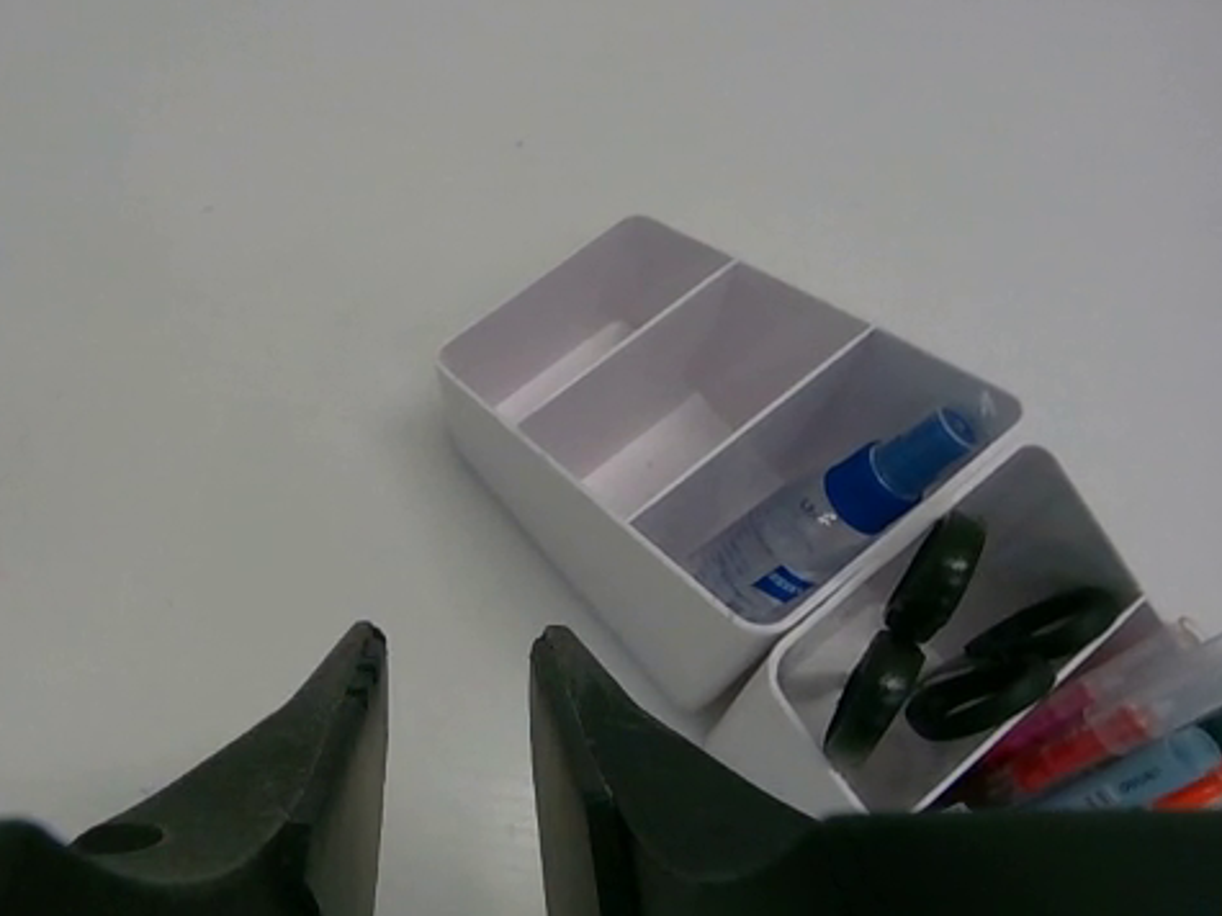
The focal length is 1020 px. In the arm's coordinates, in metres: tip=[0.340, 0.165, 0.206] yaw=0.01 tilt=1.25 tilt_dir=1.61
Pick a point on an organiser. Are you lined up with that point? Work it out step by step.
Organiser: pixel (659, 382)
Where the gripper would land if lowered straight down: (516, 811)
Error right in the image ≈ 0.054 m
Error up in the image ≈ 0.136 m
Image right, in the arm's axes = (cos(yaw), sin(yaw)) = (cos(0.01), sin(0.01)) = (1.000, 0.010)
Image up, in the arm's axes = (-sin(yaw), cos(yaw)) = (-0.010, 1.000)
Move = error right · image right + error up · image up = 0.054 · (1.000, 0.010) + 0.136 · (-0.010, 1.000) = (0.053, 0.137) m
Goal = tip + move = (0.340, 0.165) + (0.053, 0.137) = (0.393, 0.302) m
Distance to move = √(0.053² + 0.137²) = 0.147 m
Lined up (within 0.02 m)? 0.147 ≥ 0.02, so no
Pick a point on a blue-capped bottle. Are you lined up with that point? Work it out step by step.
Blue-capped bottle: pixel (809, 528)
Where the gripper would land if lowered straight down: (516, 811)
Error right in the image ≈ 0.091 m
Error up in the image ≈ 0.070 m
Image right, in the arm's axes = (cos(yaw), sin(yaw)) = (cos(0.01), sin(0.01)) = (1.000, 0.010)
Image up, in the arm's axes = (-sin(yaw), cos(yaw)) = (-0.010, 1.000)
Move = error right · image right + error up · image up = 0.091 · (1.000, 0.010) + 0.070 · (-0.010, 1.000) = (0.090, 0.071) m
Goal = tip + move = (0.340, 0.165) + (0.090, 0.071) = (0.430, 0.236) m
Distance to move = √(0.090² + 0.071²) = 0.115 m
Lined up (within 0.02 m)? 0.115 ≥ 0.02, so no
